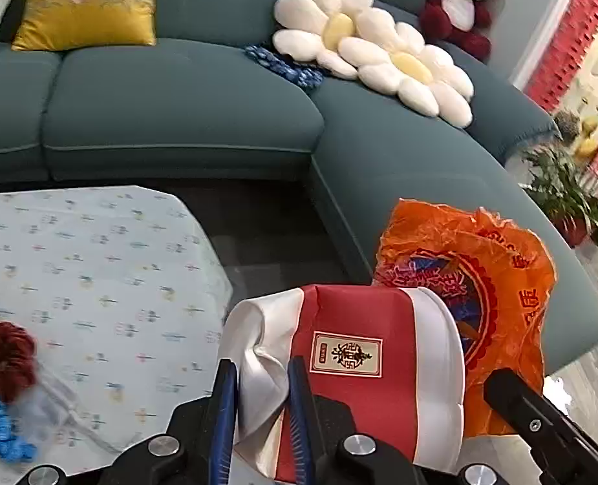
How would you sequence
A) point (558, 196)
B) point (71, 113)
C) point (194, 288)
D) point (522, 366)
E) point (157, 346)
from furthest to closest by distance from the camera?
point (558, 196) → point (71, 113) → point (194, 288) → point (157, 346) → point (522, 366)

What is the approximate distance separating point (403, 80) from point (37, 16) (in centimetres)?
120.8

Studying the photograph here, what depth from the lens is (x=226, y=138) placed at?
3.100 feet

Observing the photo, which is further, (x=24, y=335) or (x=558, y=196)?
(x=558, y=196)

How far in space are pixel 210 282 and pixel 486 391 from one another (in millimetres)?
381

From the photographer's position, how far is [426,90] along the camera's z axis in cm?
126.8

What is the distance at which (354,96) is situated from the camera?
1193 millimetres

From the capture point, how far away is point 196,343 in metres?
0.413

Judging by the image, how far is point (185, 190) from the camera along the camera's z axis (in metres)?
1.260

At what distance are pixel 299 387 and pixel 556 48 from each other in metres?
2.083

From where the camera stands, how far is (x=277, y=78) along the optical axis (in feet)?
3.614

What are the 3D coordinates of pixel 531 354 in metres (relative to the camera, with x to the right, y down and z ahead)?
(0.111, 0.051, 0.160)

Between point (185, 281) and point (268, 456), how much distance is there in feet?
1.243

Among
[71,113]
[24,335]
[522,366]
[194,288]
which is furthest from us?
[71,113]

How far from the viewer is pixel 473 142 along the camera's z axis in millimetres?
1295

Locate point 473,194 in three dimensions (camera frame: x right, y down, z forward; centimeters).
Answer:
(45.5, -12.8, 96.4)

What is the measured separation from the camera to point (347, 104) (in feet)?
3.705

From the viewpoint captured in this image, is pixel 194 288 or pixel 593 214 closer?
pixel 194 288

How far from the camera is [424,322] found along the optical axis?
14.9cm

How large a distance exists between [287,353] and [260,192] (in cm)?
127.6

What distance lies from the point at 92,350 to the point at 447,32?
6.102 ft

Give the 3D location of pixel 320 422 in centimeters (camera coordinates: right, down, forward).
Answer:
(0.6, 4.2, 8.8)

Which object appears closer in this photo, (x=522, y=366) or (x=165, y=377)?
(x=522, y=366)
